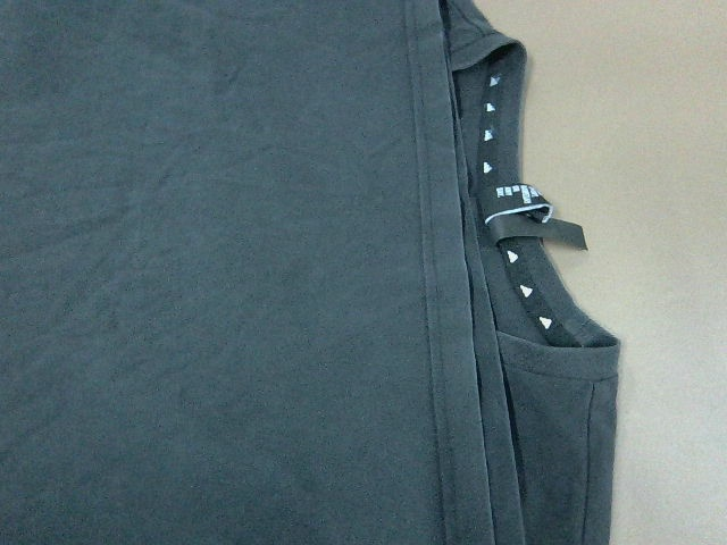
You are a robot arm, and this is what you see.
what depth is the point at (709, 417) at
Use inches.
9.9 inches.
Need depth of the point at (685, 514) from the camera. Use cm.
23.8 centimeters.
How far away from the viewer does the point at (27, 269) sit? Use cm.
28.1 centimeters.
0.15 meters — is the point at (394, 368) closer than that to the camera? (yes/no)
No.
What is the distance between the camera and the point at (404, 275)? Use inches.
10.8 inches.
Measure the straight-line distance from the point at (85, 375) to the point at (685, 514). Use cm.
29.3 centimeters.
